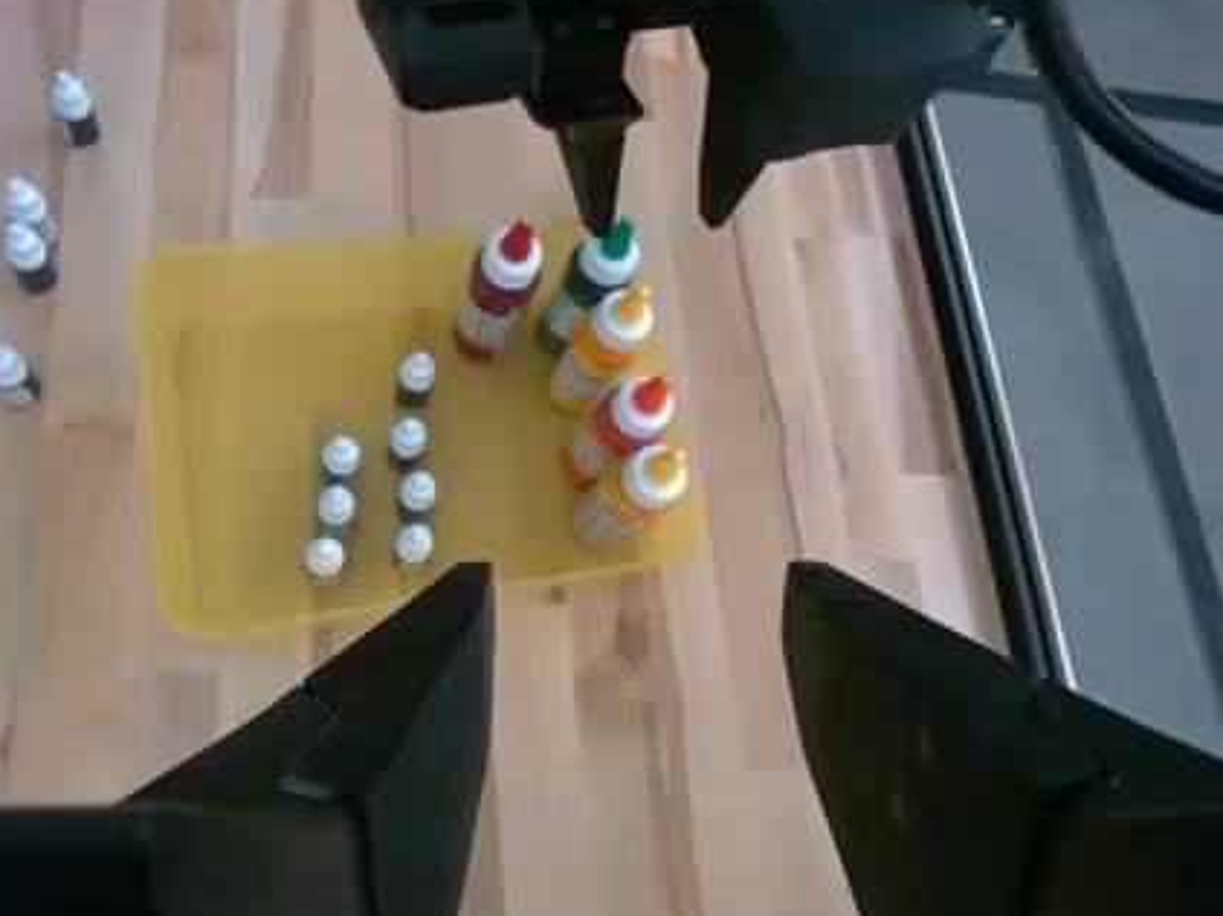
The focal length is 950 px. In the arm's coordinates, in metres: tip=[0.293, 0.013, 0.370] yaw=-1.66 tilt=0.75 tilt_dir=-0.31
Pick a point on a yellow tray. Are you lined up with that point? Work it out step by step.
Yellow tray: pixel (279, 326)
Going straight down, the gripper lands at: (431, 769)
Gap right in the picture ≈ -0.095 m
Gap up in the picture ≈ 0.229 m
Picture right, in the arm's axes = (cos(yaw), sin(yaw)) = (cos(-1.66), sin(-1.66)) = (-0.089, -0.996)
Picture up, in the arm's axes = (-sin(yaw), cos(yaw)) = (0.996, -0.089)
Move = gap right × picture right + gap up × picture up = -0.095 × (-0.089, -0.996) + 0.229 × (0.996, -0.089) = (0.237, 0.074) m
Target = tip + move = (0.293, 0.013) + (0.237, 0.074) = (0.530, 0.087) m
Length of the move = √(0.237² + 0.074²) = 0.248 m
Lined up (within 0.02 m)? 0.248 ≥ 0.02, so no
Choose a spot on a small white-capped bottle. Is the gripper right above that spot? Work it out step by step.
Small white-capped bottle: pixel (10, 375)
Going straight down, the gripper lands at: (431, 769)
Gap right in the picture ≈ -0.209 m
Gap up in the picture ≈ 0.172 m
Picture right, in the arm's axes = (cos(yaw), sin(yaw)) = (cos(-1.66), sin(-1.66)) = (-0.089, -0.996)
Picture up, in the arm's axes = (-sin(yaw), cos(yaw)) = (0.996, -0.089)
Move = gap right × picture right + gap up × picture up = -0.209 × (-0.089, -0.996) + 0.172 × (0.996, -0.089) = (0.190, 0.193) m
Target = tip + move = (0.293, 0.013) + (0.190, 0.193) = (0.483, 0.206) m
Length of the move = √(0.190² + 0.193²) = 0.271 m
Lined up (within 0.02 m)? 0.271 ≥ 0.02, so no
